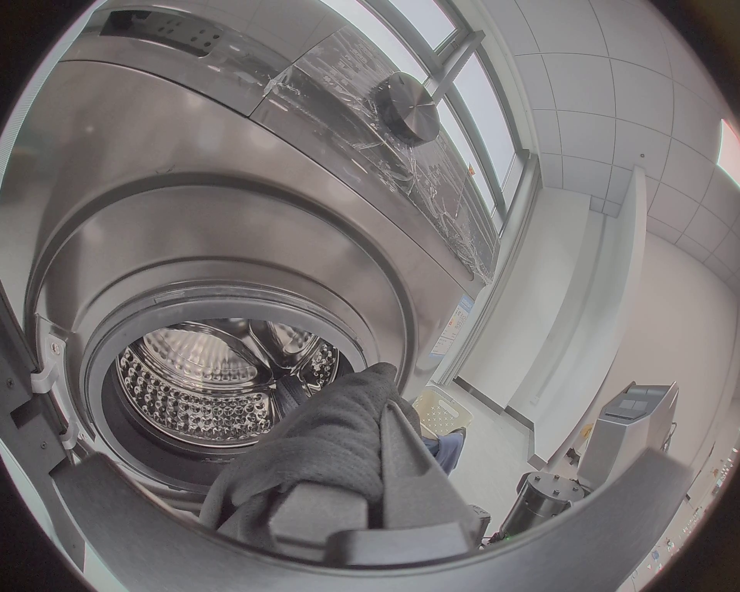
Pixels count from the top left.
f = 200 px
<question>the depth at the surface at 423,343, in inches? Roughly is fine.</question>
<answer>around 11 in</answer>
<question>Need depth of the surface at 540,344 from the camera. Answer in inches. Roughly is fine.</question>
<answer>around 64 in</answer>
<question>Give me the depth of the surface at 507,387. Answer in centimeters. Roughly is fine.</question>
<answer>around 175 cm</answer>
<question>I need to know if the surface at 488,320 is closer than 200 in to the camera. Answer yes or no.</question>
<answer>yes</answer>
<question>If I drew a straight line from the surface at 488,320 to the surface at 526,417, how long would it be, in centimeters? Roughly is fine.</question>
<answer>around 132 cm</answer>
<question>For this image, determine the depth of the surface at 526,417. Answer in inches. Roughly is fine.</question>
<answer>around 69 in</answer>
